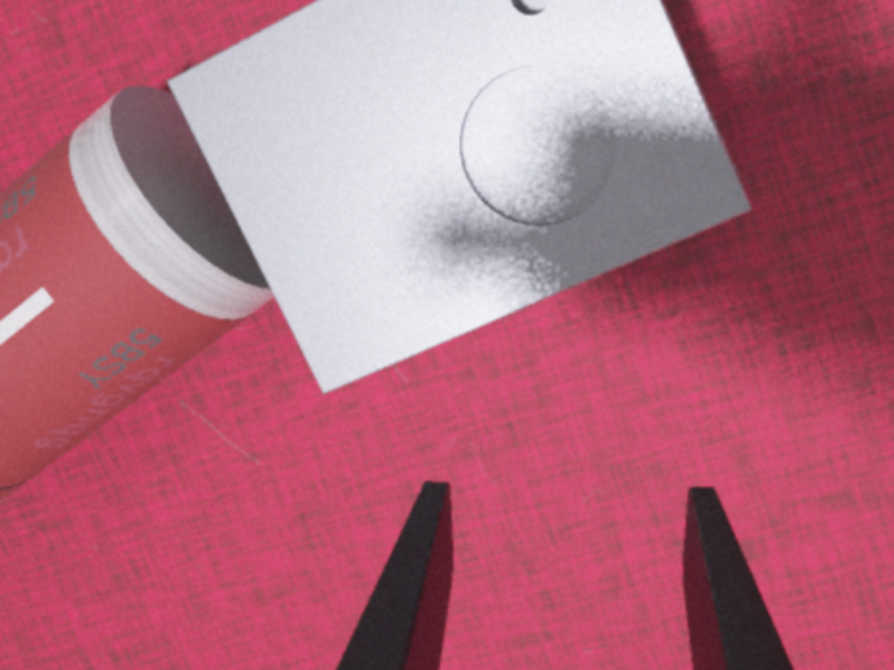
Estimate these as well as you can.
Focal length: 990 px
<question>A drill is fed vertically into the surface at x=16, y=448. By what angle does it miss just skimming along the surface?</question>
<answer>37°</answer>
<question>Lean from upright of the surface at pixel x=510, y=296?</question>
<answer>90°</answer>
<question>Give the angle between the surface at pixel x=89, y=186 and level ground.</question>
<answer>20°</answer>
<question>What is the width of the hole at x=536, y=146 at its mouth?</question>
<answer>4 cm</answer>
